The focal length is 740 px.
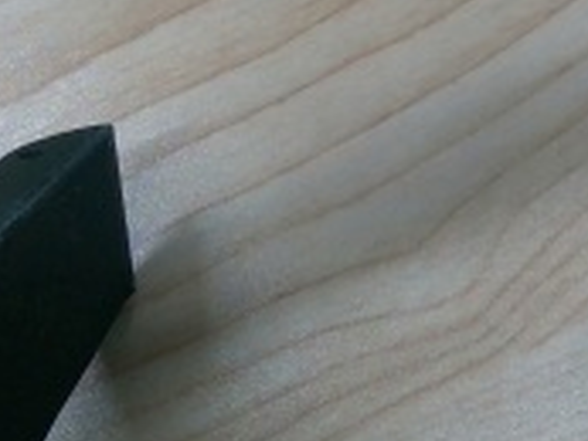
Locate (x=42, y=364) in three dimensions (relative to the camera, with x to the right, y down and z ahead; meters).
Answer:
(-0.025, 0.014, 0.079)

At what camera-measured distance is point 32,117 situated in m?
0.114

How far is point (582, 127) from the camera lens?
0.346 ft

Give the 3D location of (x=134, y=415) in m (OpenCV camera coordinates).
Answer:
(-0.020, 0.024, 0.098)

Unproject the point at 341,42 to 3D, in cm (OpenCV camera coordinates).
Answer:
(0.8, -2.8, 11.4)

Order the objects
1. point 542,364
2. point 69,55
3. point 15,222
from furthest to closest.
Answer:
point 69,55 > point 542,364 > point 15,222

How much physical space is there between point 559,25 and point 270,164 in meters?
0.051

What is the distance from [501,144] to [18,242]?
0.066m

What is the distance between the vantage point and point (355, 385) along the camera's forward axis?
0.096 m

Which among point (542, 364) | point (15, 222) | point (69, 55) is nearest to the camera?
point (15, 222)

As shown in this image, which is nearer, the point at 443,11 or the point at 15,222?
the point at 15,222

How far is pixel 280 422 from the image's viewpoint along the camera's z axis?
0.314 feet

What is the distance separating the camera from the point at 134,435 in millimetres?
97

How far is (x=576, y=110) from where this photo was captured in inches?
4.18

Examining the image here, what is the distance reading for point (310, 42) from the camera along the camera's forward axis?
4.50 inches

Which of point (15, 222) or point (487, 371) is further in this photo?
point (487, 371)

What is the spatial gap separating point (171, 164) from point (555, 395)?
0.062m

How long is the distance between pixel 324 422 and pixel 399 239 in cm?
2.6

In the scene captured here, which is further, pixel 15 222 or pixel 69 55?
pixel 69 55

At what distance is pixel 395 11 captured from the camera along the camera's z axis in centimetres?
11.5

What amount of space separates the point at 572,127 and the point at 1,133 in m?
0.085

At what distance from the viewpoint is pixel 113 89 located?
0.114 meters

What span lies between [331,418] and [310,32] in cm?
5.8
